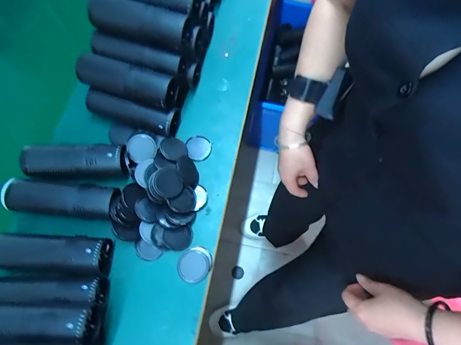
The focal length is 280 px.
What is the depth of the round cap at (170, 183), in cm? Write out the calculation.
Endpoints: (168, 166), (168, 199)
Actual size ≈ 5.4 cm
Apparent size = 199 - 166 = 33 px
Distance = focal length · actual size / apparent size = 280 · 5.4 / 33 = 45.8 cm
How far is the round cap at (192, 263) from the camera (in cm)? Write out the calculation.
Endpoints: (195, 246), (195, 283)
Actual size ≈ 6.0 cm
Apparent size = 283 - 246 = 37 px
Distance = focal length · actual size / apparent size = 280 · 6.0 / 37 = 45.4 cm
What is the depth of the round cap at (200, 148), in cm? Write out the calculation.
Endpoints: (186, 146), (211, 146)
Actual size ≈ 4.9 cm
Apparent size = 211 - 186 = 25 px
Distance = focal length · actual size / apparent size = 280 · 4.9 / 25 = 54.9 cm
